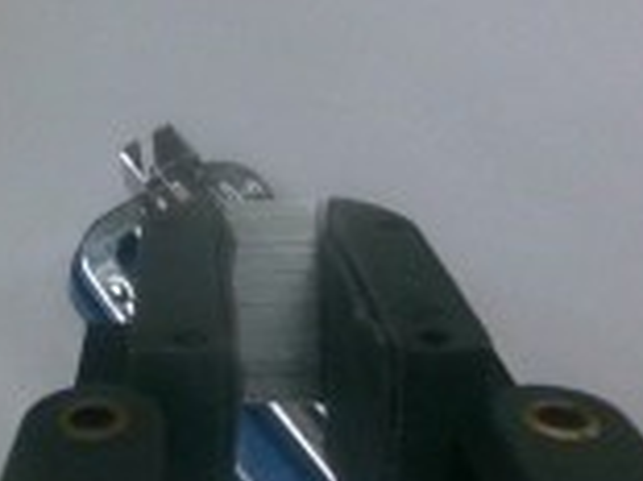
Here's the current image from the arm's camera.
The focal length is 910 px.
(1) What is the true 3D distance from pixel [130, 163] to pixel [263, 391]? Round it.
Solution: 12 cm
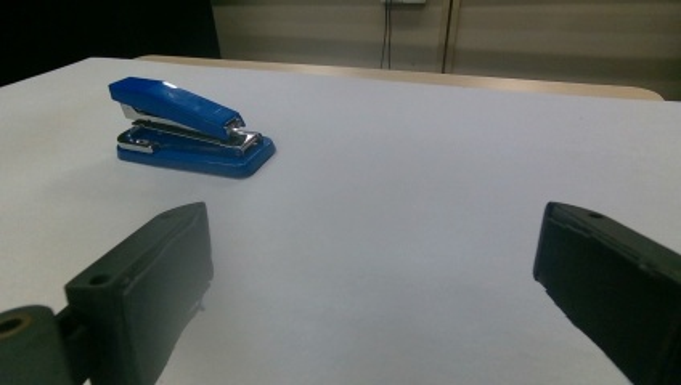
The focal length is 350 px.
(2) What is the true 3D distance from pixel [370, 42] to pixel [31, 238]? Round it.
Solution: 141 cm
